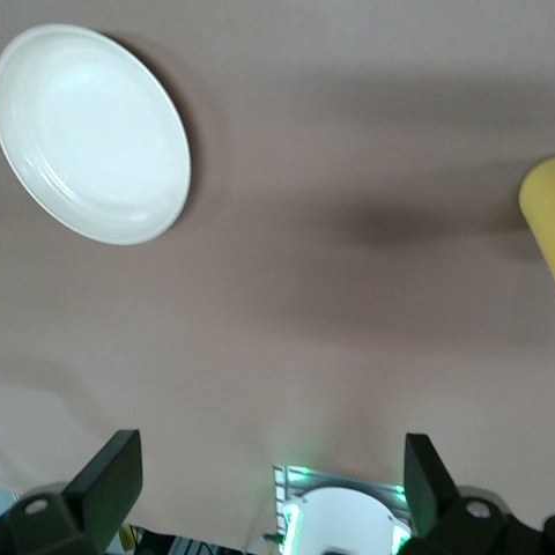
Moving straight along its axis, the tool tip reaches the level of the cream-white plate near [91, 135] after 29.0 centimeters.
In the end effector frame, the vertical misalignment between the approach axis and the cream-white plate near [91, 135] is 16.7 centimeters up.
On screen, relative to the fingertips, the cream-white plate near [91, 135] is higher.
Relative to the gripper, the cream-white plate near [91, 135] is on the left.
